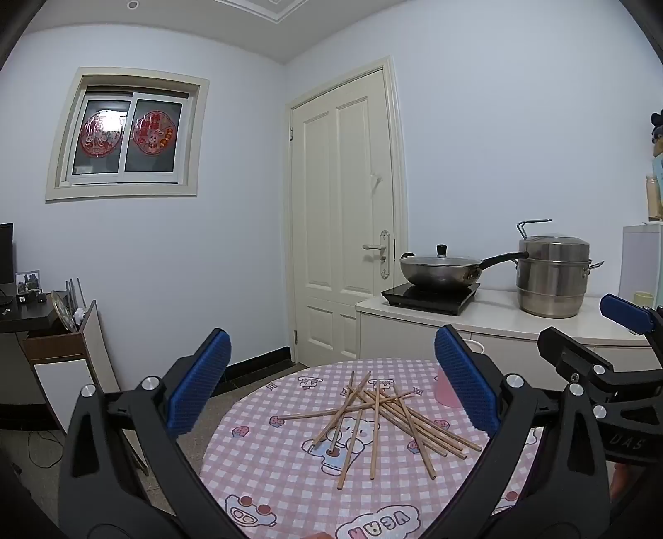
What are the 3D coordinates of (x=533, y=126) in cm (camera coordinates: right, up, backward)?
(85.5, 55.6, -74.4)

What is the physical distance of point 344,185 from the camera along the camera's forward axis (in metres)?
1.471

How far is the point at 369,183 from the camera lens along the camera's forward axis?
135.3cm

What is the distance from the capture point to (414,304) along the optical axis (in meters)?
0.759

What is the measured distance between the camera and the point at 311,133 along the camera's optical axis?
1632mm

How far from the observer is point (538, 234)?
0.797m

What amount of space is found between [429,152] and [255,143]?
121.7 centimetres

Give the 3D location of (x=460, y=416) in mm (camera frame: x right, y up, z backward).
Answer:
(216, -274, -333)

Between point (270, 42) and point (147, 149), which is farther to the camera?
point (270, 42)

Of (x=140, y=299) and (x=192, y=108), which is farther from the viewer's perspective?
(x=192, y=108)

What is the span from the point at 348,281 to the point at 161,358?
1.275m

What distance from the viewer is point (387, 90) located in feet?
3.924

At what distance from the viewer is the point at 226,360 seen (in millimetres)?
105

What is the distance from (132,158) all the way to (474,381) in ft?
5.850

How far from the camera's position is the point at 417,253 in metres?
1.197

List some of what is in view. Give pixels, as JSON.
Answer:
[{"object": "dark desk", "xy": [25, 317]}, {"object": "floor", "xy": [37, 447]}]

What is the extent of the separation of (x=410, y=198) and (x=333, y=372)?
94.3 centimetres

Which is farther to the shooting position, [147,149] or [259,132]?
[259,132]
